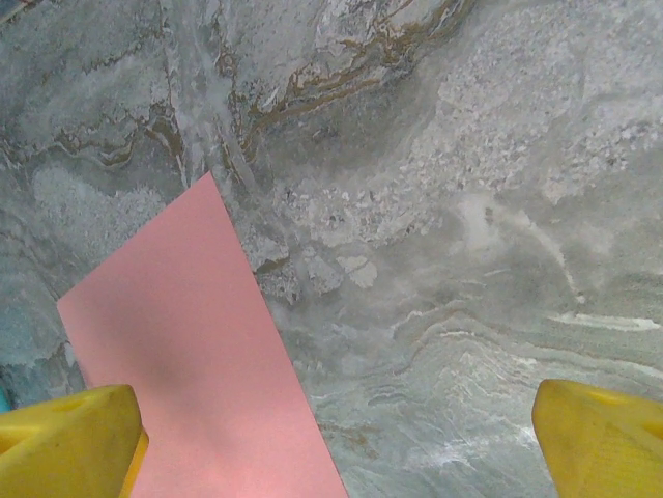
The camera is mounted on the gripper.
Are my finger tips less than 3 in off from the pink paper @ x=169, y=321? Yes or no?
no
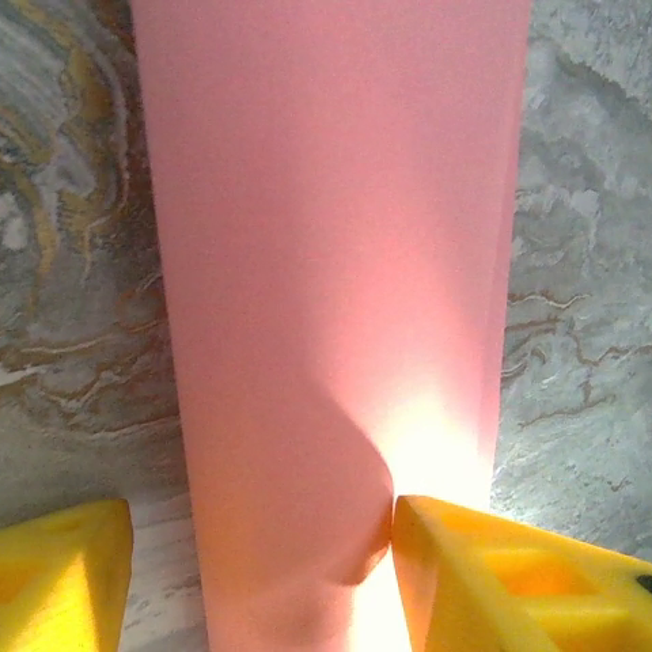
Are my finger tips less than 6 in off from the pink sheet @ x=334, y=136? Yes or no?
yes
